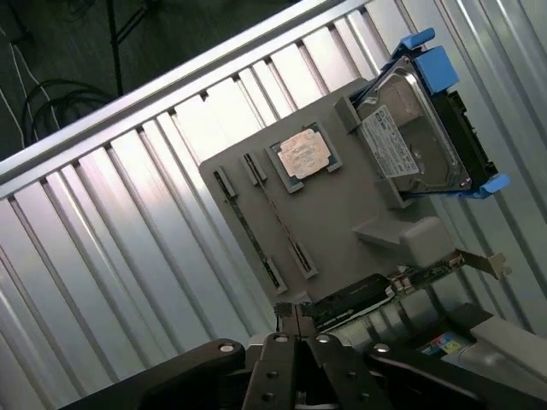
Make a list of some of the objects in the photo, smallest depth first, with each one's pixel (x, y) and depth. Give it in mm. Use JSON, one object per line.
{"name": "CPU processor", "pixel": [417, 139], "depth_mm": 247}
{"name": "CPU processor", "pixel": [310, 150], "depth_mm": 349}
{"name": "black cable", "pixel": [112, 22], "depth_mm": 1035}
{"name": "black cable", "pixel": [48, 83], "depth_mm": 1204}
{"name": "black cable", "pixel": [67, 99], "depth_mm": 1205}

